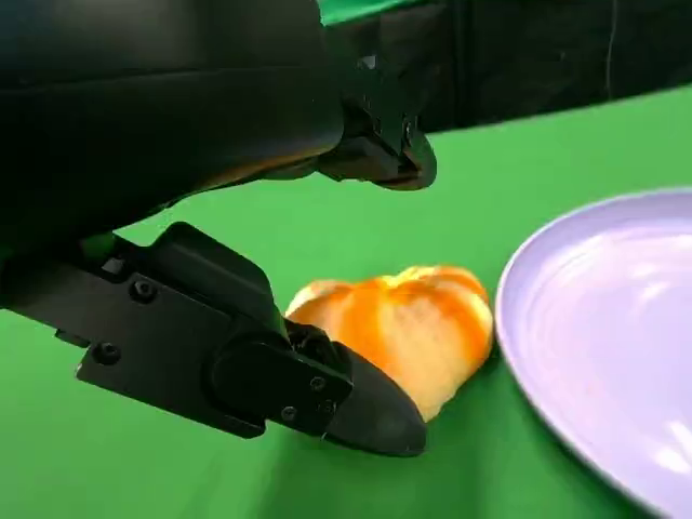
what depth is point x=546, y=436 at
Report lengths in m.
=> 0.166 m
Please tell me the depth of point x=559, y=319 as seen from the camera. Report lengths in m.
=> 0.208 m
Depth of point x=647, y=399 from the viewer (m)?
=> 0.166 m
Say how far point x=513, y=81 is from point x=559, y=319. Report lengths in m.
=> 0.643 m
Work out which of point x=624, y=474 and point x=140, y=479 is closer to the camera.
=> point x=624, y=474
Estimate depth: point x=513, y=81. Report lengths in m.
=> 0.726 m
